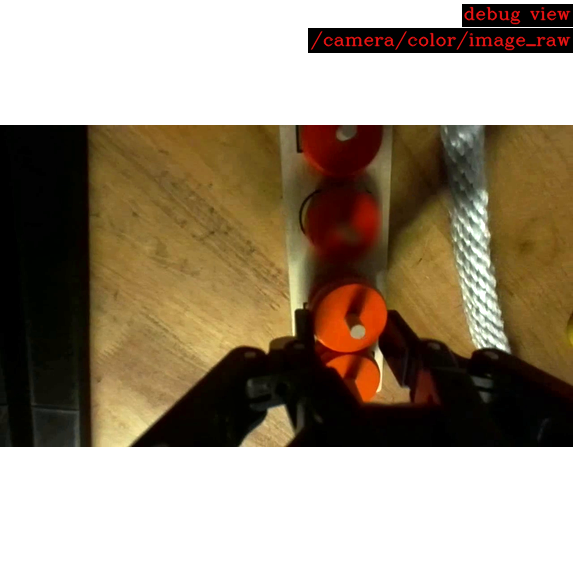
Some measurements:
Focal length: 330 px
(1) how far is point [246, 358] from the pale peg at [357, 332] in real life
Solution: 61 millimetres
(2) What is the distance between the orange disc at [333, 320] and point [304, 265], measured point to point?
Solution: 35 millimetres
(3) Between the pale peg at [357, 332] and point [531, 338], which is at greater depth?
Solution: point [531, 338]
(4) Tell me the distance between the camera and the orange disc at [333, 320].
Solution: 157 millimetres
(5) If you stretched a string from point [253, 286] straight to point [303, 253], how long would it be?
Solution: 36 millimetres
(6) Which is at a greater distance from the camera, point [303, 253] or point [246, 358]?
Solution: point [303, 253]
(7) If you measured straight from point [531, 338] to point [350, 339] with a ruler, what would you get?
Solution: 137 millimetres
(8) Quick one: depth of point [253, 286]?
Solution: 187 millimetres
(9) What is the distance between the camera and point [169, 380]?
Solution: 204 millimetres
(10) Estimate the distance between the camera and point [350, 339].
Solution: 160 millimetres
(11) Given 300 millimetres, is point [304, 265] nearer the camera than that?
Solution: yes
